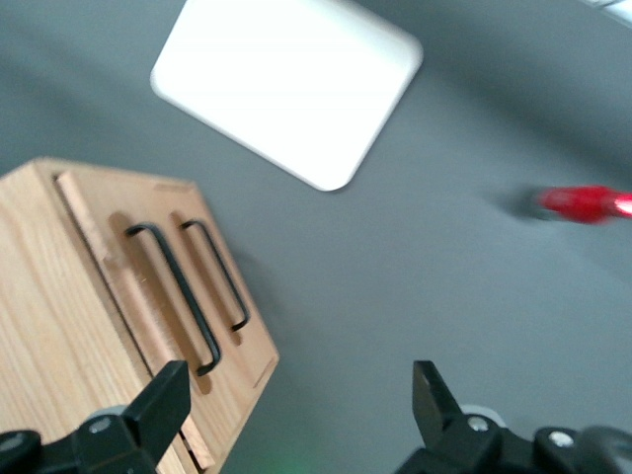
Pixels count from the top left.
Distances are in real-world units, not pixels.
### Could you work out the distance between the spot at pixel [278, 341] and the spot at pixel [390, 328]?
~194 mm.

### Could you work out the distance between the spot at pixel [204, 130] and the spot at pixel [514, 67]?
~506 mm.

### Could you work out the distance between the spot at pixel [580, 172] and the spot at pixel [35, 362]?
~734 mm.

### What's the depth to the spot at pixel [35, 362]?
~341 mm.

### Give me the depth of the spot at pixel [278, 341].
~665 mm.

